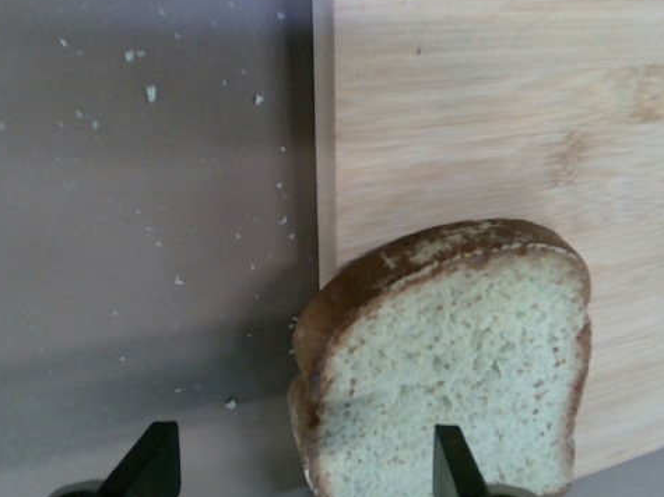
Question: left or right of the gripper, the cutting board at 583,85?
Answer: I'm going with right.

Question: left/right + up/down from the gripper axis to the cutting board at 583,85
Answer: It's 8.3 cm to the right and 10.9 cm up.

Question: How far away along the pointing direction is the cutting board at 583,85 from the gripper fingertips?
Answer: Close to 1.2 cm.

